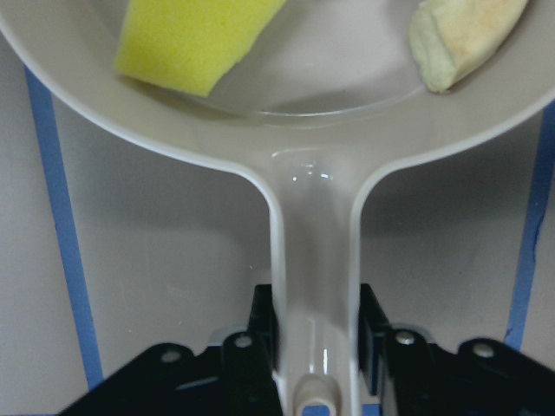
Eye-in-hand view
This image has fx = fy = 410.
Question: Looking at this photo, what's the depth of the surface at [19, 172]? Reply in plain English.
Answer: From where the picture was taken, the surface at [19, 172] is about 19.2 cm away.

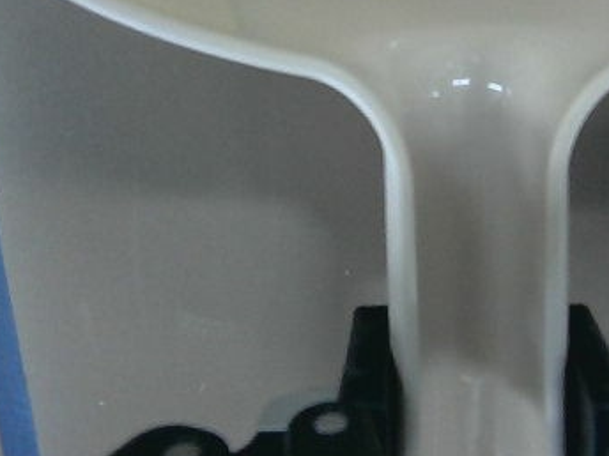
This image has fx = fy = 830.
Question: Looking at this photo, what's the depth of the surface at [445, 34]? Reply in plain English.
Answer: From where the picture was taken, the surface at [445, 34] is about 15.6 cm away.

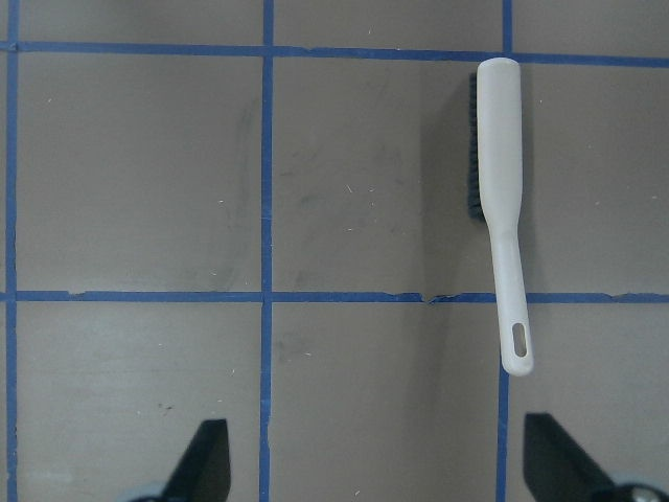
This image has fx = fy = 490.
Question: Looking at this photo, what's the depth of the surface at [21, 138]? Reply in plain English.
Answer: From where the picture was taken, the surface at [21, 138] is about 46.0 cm away.

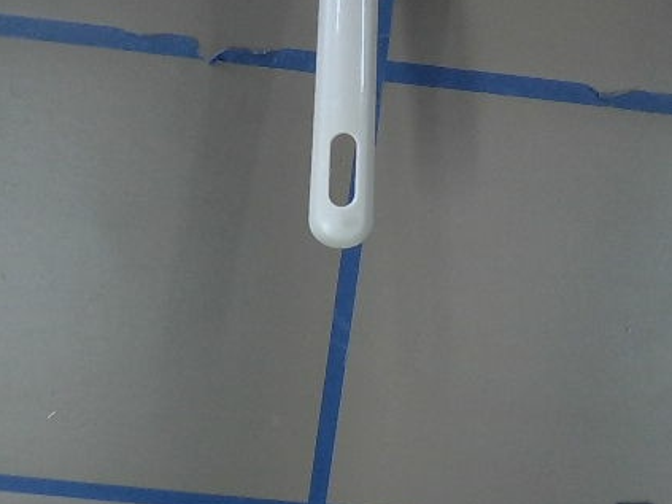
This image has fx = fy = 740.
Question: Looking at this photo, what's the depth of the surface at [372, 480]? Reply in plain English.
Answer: From where the picture was taken, the surface at [372, 480] is about 40.3 cm away.

